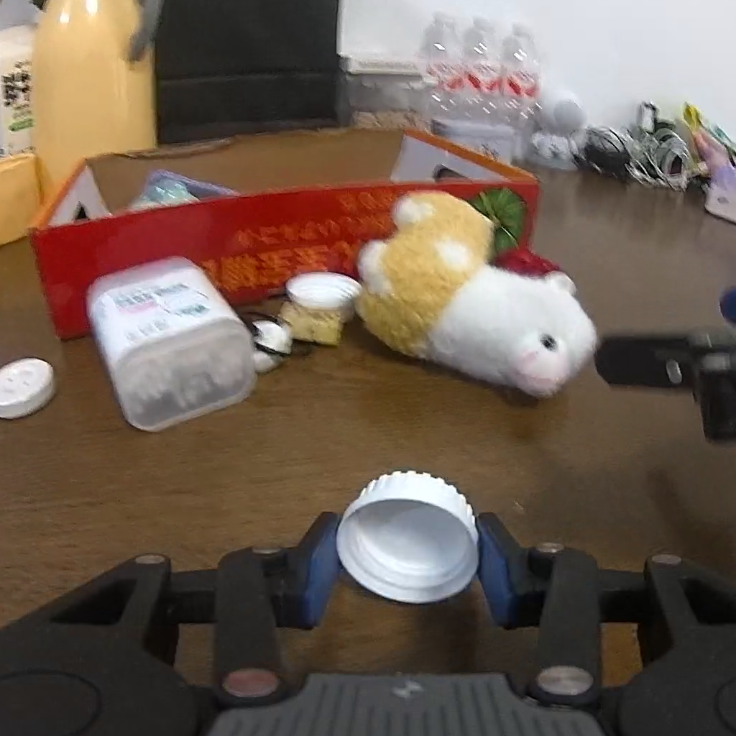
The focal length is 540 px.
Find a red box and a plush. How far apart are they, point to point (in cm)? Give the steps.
Red box: pixel (315, 194), depth ≈ 28.6 cm
Plush: pixel (435, 297), depth ≈ 24.4 cm
Gap in the image plane ≈ 9.5 cm
Depth gap = 28.6 − 24.4 = 4.2 cm
Total distance = √(gap in the image plane² + depth gap²) = √(9.5² + 4.2²) = 10.4 cm
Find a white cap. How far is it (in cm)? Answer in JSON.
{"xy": [407, 537], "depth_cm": 15.1}
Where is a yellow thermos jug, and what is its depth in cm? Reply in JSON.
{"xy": [91, 93], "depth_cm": 39.1}
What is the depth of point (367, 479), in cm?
20.7
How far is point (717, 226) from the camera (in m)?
0.616
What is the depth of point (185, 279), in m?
0.240
